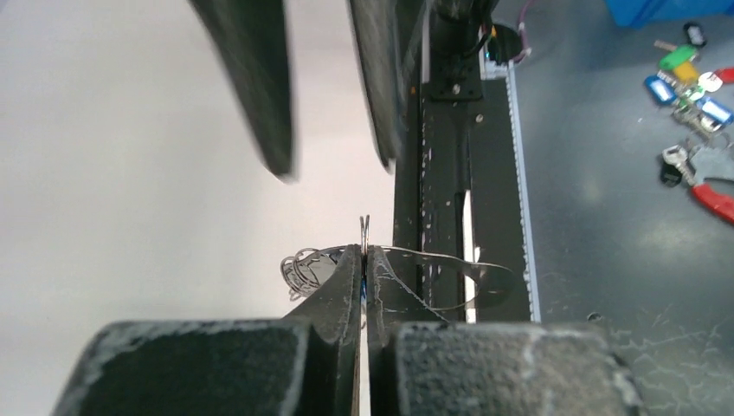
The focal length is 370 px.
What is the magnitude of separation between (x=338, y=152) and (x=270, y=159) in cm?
40.1

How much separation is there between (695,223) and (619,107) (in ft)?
0.560

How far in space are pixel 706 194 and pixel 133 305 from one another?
0.695 meters

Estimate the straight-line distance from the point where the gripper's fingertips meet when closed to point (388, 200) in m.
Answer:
0.325

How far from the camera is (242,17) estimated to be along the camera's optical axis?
0.095m

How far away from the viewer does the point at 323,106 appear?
1.744ft

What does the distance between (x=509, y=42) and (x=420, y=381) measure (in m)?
0.608

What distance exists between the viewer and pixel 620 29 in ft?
1.767

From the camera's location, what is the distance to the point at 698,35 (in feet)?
1.703

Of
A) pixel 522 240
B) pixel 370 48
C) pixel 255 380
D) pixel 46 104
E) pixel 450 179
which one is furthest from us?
pixel 46 104

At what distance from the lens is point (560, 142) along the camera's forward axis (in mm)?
479

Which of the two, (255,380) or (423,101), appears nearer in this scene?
(255,380)

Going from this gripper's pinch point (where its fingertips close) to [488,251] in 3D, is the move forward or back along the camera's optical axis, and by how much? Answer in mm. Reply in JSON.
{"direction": "forward", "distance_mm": 284}

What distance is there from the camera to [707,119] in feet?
1.544

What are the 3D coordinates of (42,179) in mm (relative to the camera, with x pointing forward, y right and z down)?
(516, -457, -42)

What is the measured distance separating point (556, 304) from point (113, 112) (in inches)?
25.81

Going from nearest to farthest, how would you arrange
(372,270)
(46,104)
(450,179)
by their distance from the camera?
1. (372,270)
2. (450,179)
3. (46,104)

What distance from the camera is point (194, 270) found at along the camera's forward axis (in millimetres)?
454

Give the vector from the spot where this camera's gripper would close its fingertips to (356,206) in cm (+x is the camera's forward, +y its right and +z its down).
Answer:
(32.2, -1.5, -2.1)

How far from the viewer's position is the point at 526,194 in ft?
1.496

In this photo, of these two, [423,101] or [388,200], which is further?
[423,101]

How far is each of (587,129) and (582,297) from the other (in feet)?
0.727

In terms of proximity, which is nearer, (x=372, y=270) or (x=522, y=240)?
(x=372, y=270)

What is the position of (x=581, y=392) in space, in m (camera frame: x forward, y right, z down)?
(0.030, 0.017, 0.015)

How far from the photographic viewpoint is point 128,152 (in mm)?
523

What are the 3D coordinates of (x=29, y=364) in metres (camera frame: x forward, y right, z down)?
(0.426, -0.391, 0.179)

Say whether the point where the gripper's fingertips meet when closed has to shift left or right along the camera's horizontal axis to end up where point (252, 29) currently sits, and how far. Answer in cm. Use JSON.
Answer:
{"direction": "left", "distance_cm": 3.0}
